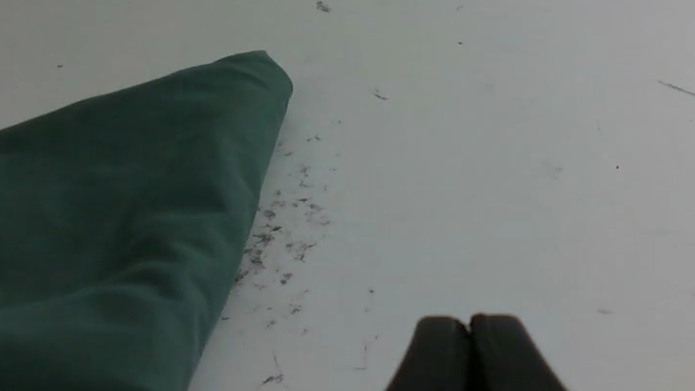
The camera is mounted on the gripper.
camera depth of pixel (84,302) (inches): 13
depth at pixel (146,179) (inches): 15
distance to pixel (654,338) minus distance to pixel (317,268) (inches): -2
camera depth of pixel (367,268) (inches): 14
